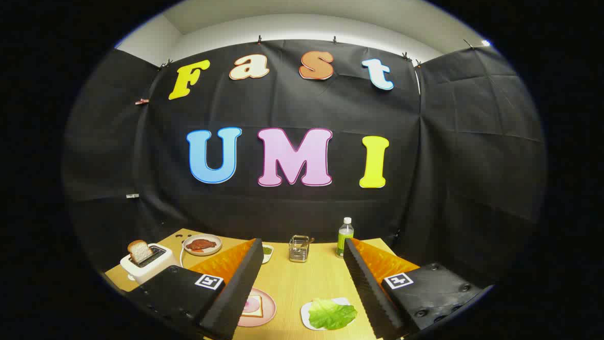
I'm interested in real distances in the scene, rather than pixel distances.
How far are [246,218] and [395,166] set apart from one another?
2.904ft

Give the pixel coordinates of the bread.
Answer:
(259, 313)

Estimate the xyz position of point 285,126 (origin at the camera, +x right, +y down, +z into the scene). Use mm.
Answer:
(-84, -250, 813)

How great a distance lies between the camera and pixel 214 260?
0.091 m

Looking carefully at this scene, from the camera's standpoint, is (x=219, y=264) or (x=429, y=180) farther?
(x=429, y=180)

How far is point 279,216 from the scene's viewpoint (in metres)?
0.835

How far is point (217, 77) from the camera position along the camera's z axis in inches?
31.09

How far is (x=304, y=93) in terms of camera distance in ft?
2.649

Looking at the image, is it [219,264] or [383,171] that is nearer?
[219,264]

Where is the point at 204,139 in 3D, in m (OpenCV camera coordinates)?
(-0.537, -0.195, 0.801)

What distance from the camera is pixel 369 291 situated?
2.48 inches

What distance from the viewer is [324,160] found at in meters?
0.828

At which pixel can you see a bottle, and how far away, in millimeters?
[344, 234], 601 millimeters

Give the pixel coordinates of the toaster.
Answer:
[147, 262]

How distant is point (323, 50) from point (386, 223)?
1.290 m

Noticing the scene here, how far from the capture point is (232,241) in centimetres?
75.3

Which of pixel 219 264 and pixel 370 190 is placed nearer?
pixel 219 264

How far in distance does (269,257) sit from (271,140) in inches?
24.47

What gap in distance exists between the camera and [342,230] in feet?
2.009

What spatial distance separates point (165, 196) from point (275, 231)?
76.0cm
